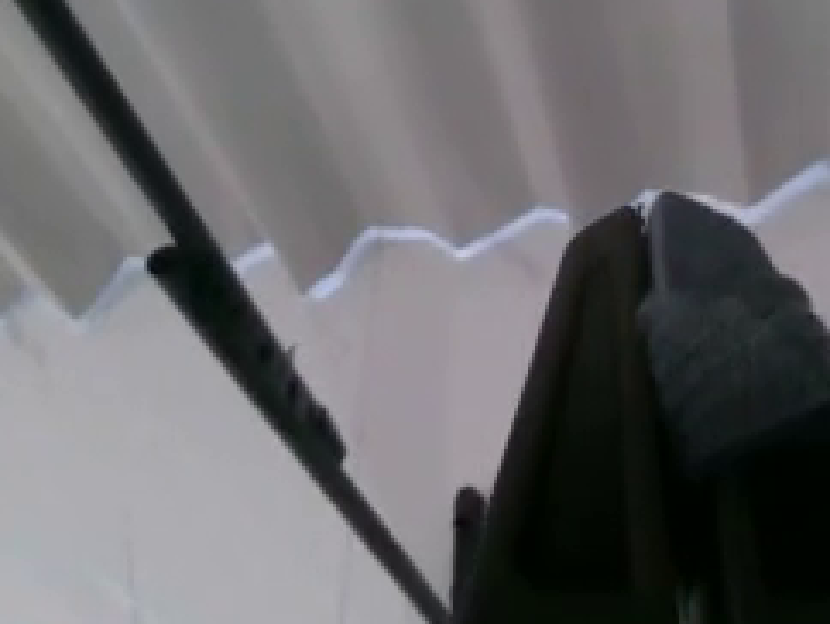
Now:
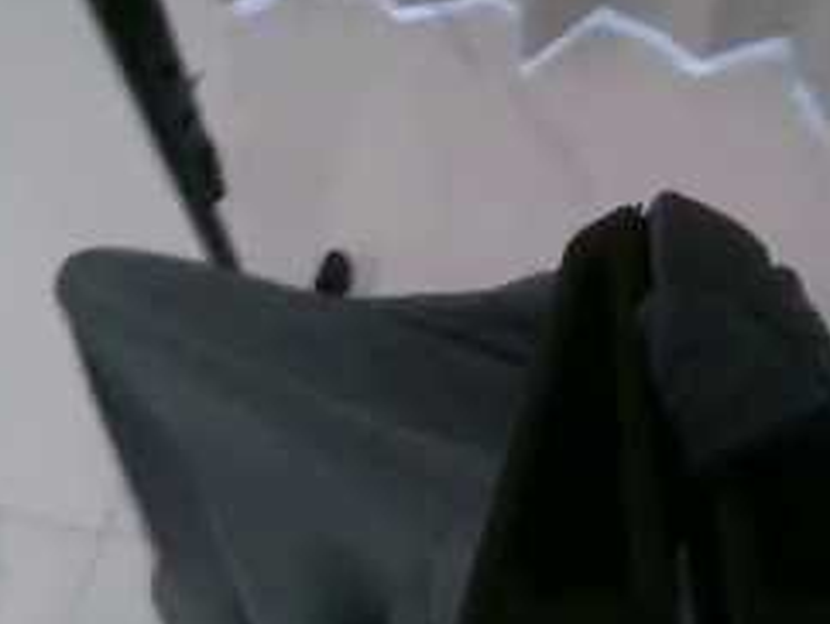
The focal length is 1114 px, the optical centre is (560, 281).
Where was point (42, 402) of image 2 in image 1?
out of view
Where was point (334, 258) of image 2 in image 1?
[465, 495]
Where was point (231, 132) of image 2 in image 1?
[340, 407]
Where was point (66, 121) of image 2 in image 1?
[191, 444]
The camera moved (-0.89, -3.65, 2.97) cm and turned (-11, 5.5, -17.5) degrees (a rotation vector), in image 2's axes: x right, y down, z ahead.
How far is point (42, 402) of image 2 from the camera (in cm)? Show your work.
Same point in image 1: out of view, so can't triangulate
Estimated depth ≈ 126.0 cm
